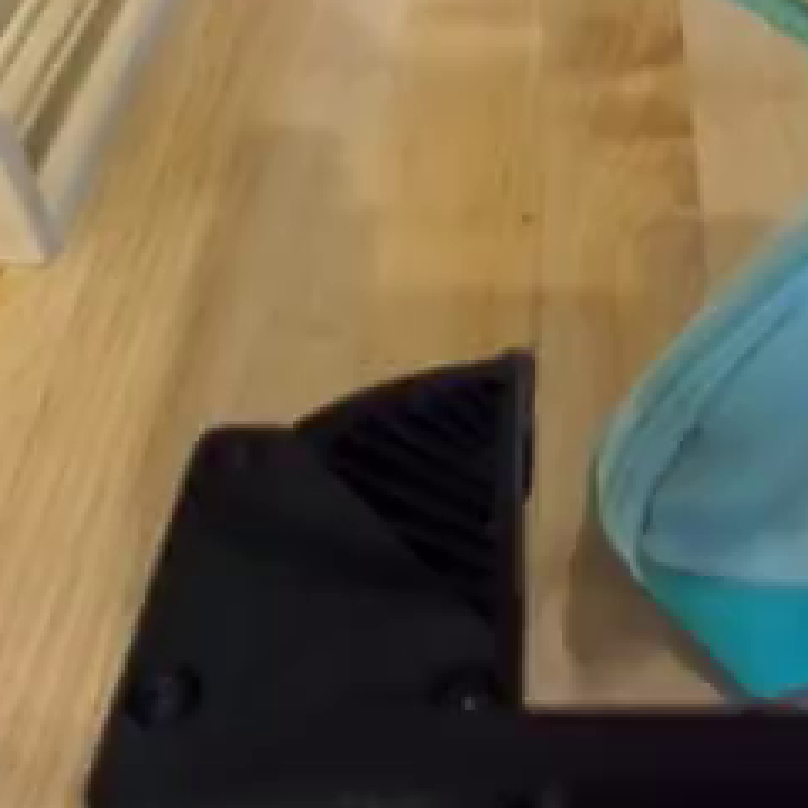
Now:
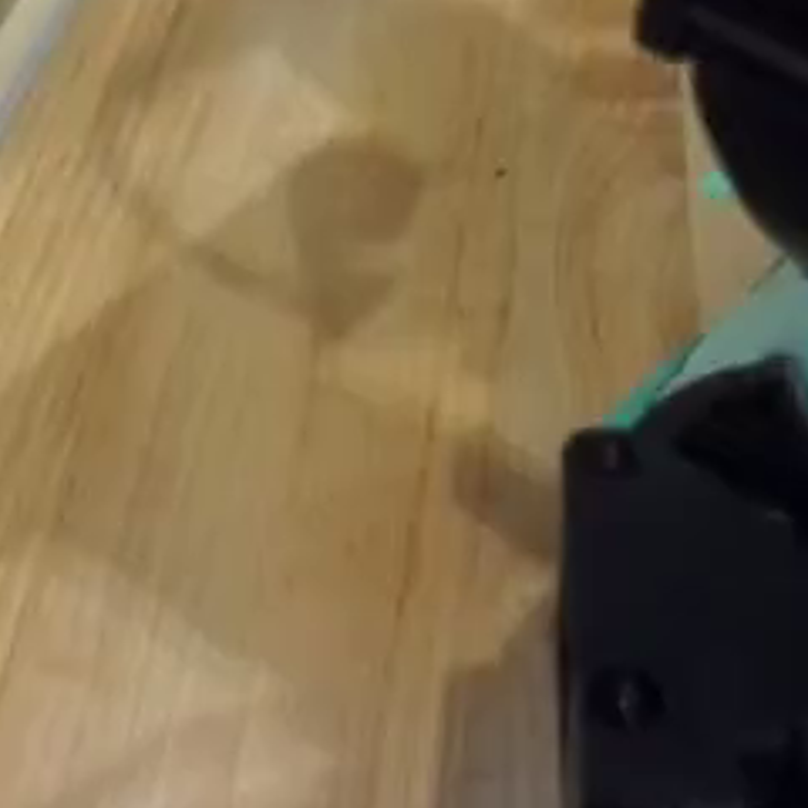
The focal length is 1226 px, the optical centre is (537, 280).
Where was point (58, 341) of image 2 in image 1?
[130, 403]
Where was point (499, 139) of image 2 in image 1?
[524, 187]
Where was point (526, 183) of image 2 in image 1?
[551, 227]
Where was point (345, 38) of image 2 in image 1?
[377, 103]
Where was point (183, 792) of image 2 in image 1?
hidden
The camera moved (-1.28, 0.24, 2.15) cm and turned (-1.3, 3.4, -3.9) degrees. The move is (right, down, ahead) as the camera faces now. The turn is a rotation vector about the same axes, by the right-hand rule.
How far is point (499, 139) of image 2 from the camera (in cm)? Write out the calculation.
Match in image 1: (524, 187)
Lens distortion: small
With the camera's turn undone = (524, 187) rotated by (1.3, -3.4, 3.9) degrees = (458, 156)
Shift in x = 458 − 499 = -41 px
Pixels from centre = 458 − 537 = -79 px
Depth = (focal length × move right − pixels from centre × move ahead) / shift = (1226 × (-1.28) − (-79) × 2.15) / (-41) = (-1569.28 − (-169.85)) / (-41) = -1399.43 / (-41) = 34.1 cm
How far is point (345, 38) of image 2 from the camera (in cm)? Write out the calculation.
Match in image 1: (377, 103)
Lens distortion: small
With the camera's turn undone = (377, 103) rotated by (1.3, -3.4, 3.9) degrees = (315, 60)
Shift in x = 315 − 345 = -30 px
Pixels from centre = 315 − 537 = -222 px
Depth = (focal length × move right − pixels from centre × move ahead) / shift = (1226 × (-1.28) − (-222) × 2.15) / (-30) = (-1569.28 − (-477.3)) / (-30) = -1091.98 / (-30) = 36.4 cm
